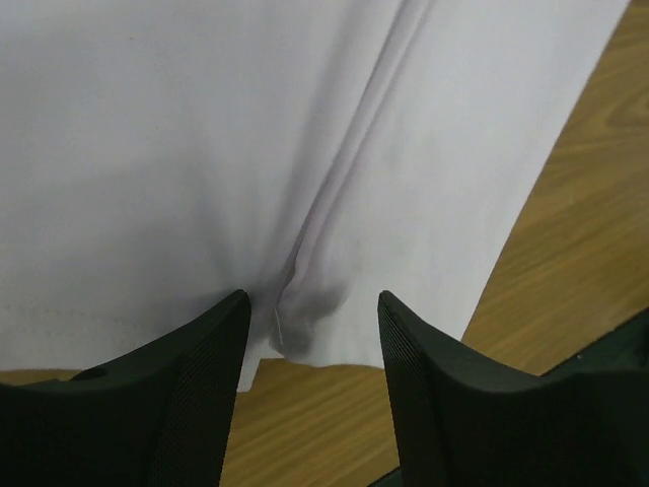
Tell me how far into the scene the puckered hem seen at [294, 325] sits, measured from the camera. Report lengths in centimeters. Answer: 17.1 cm
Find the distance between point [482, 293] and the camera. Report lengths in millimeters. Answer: 222 mm
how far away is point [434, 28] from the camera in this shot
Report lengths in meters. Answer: 0.143 m
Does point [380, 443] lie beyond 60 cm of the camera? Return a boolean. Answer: false
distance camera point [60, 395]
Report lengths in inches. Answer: 1.8 in
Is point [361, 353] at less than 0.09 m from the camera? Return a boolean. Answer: false
